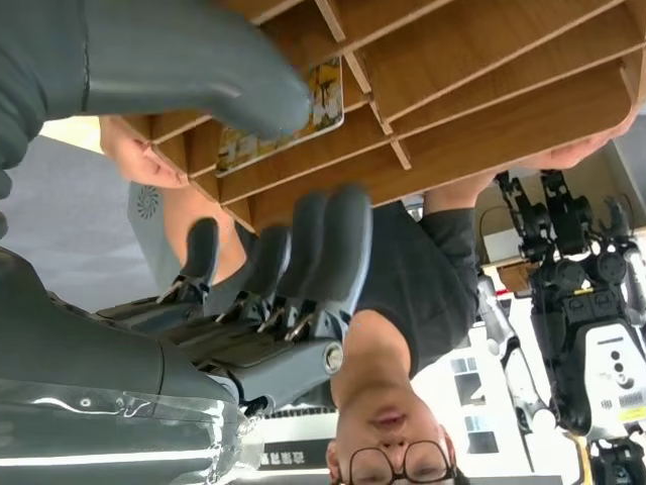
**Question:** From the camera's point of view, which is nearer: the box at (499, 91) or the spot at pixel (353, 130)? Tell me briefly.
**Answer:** Looks like the box at (499, 91).

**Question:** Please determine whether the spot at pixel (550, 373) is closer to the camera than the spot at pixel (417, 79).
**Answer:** Nope.

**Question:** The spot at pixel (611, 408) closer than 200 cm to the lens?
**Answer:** Yep.

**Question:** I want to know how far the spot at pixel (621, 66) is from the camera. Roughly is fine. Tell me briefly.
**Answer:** 19 cm from the camera.

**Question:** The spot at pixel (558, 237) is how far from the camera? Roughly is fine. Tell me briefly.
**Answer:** 182 cm or so.

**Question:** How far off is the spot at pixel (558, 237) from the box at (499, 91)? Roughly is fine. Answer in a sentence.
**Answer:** The distance is about 184 cm.

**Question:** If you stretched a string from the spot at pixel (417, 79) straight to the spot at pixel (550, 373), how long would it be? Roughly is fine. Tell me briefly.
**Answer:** approx 183 cm

